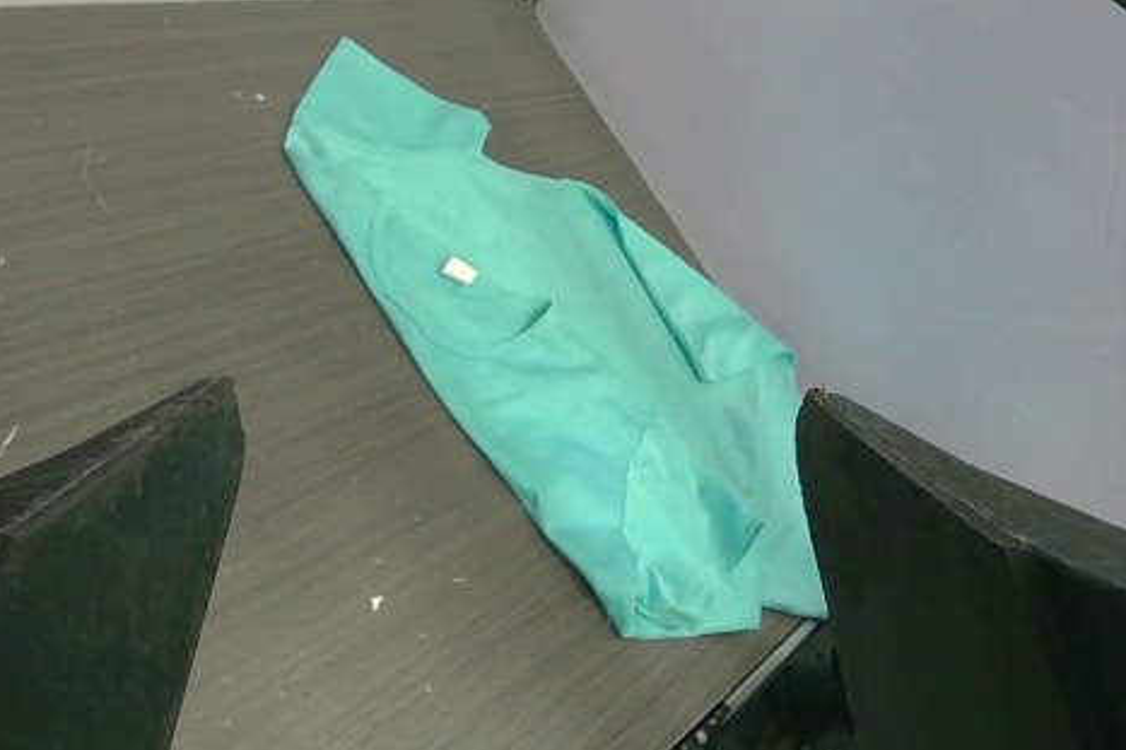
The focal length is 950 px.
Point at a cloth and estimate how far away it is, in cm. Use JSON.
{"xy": [623, 396], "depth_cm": 81.4}
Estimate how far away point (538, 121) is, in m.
0.981
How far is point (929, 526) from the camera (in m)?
0.099
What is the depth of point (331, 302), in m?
0.716
